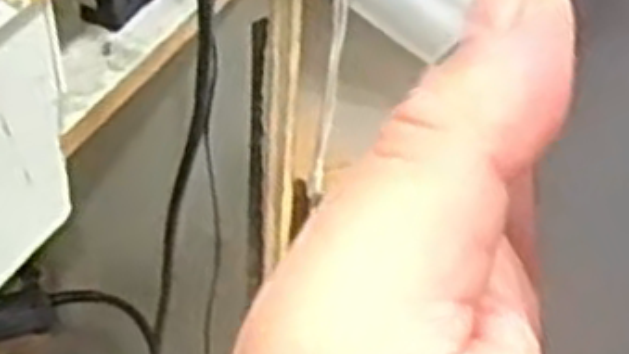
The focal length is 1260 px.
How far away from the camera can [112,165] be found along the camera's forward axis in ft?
4.005

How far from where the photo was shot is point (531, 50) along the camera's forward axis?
6.95 inches

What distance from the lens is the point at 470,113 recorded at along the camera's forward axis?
17.2 cm

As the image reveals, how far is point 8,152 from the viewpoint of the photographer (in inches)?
23.94

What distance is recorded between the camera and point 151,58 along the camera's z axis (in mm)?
745

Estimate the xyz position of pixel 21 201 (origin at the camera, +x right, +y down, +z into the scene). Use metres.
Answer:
(-0.148, 0.012, 0.632)

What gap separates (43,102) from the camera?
615mm

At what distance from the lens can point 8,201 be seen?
0.623 metres

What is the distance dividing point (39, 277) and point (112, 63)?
515 millimetres

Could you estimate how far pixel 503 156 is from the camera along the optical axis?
17.4 centimetres

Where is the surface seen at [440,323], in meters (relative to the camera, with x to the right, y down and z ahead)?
(0.016, 0.019, 0.166)

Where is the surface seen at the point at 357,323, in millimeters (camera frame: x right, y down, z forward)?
(5, 19, 164)

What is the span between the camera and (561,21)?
0.181 meters
